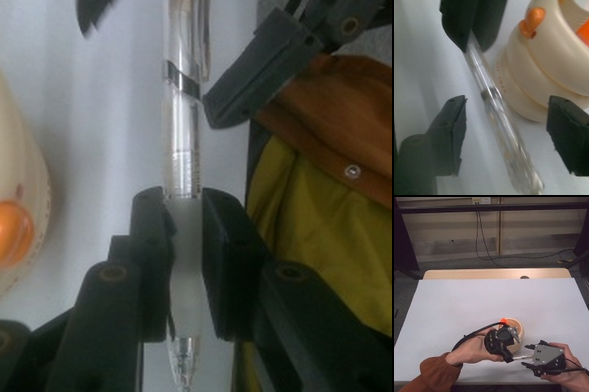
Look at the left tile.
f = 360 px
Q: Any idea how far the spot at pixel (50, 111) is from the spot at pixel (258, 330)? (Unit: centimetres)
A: 14.7
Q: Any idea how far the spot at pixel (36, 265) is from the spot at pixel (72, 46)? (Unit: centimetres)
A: 11.3
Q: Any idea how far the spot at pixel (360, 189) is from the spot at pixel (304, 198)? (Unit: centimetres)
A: 3.6
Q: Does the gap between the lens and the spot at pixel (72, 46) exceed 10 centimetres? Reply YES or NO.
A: YES
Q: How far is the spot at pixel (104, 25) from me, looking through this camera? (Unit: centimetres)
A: 18.4
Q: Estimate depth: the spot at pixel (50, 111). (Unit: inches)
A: 6.7
